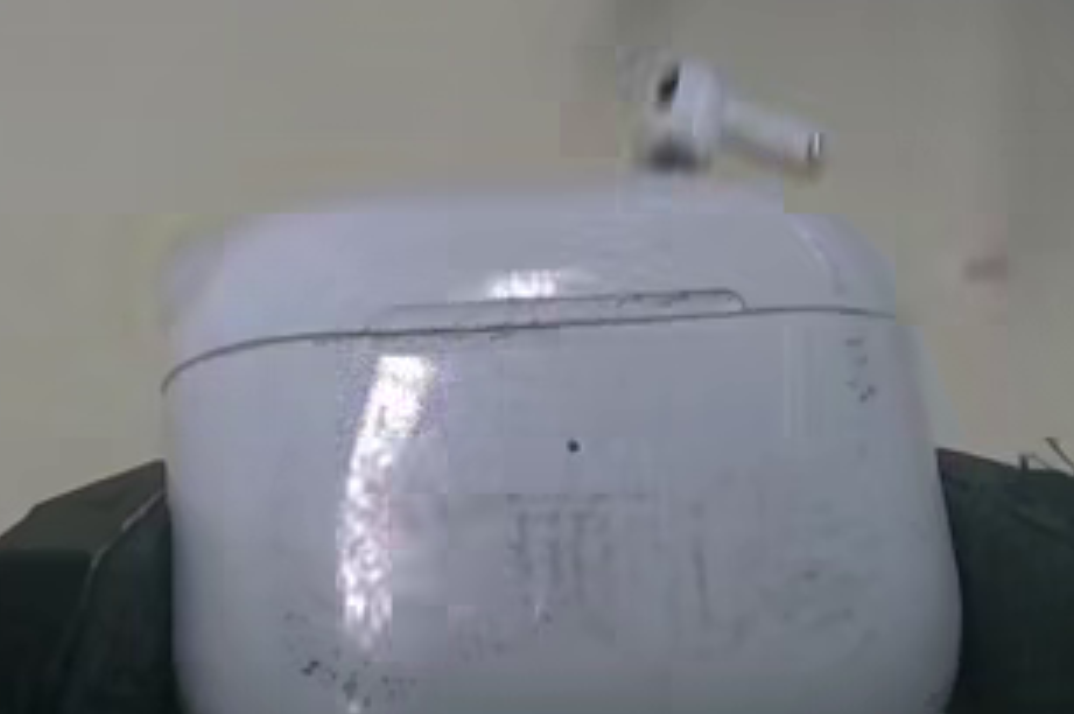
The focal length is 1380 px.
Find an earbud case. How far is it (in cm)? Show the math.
Position in the image: (561, 498)
Edge pixels: (174, 523), (939, 490)
Span in pixels = √((939 - 174)² + (523 - 490)²) = 766 px
Physical span ≈ 5.0 cm
Distance from the camera = focal length × physical span / span in pixels = 1380 × 5.0 / 766 = 9.0 cm
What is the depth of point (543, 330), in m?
0.088
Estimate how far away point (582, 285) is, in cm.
8.9
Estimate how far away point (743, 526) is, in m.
0.082
